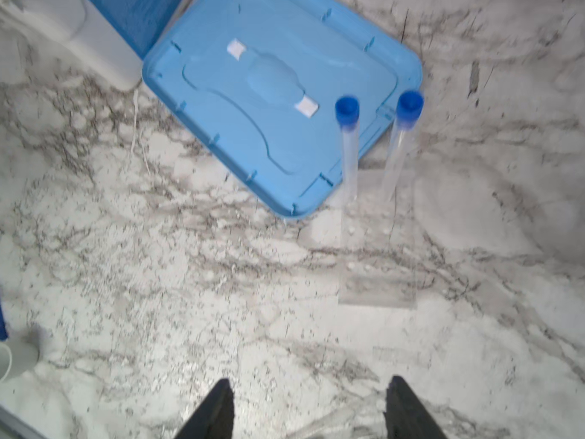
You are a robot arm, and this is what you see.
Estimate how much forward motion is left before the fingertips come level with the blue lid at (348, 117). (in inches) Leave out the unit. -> 5.1
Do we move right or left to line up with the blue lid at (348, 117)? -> right
